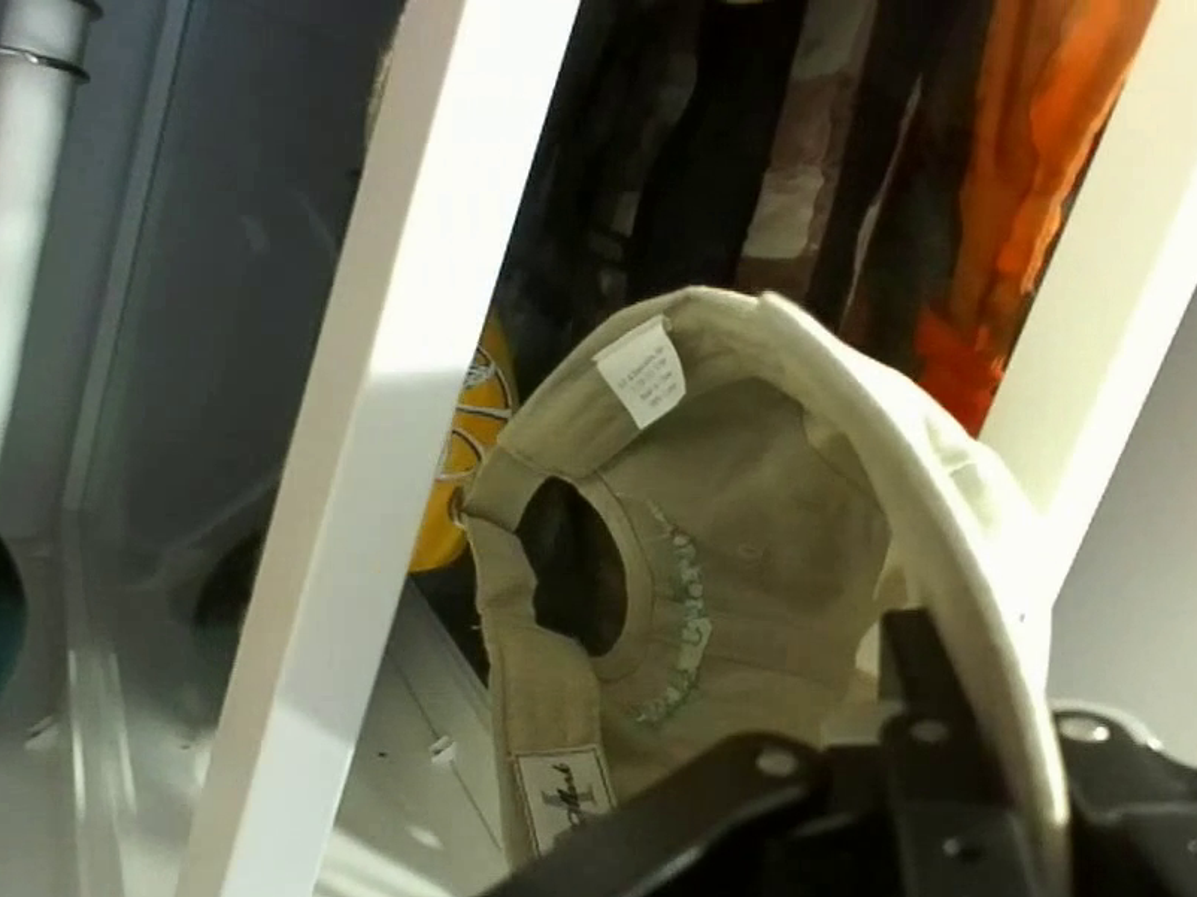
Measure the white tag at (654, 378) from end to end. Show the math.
True size ≈ 1.5 cm
Edge pixels: (623, 334), (674, 406)
Apparent size = sqrt((674 - 623)^2 + (406 - 334)^2) = 88 px
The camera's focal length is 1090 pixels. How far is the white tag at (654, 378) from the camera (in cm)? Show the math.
Distance from the camera = focal length * true size / apparent size = 1090 * 1.5 / 88 = 18.6 cm
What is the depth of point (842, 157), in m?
0.43
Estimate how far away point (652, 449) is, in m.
0.20
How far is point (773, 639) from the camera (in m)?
0.20
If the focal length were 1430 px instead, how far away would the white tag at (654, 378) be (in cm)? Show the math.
Distance from the camera = focal length * true size / apparent size = 1430 * 1.5 / 88 = 24.4 cm
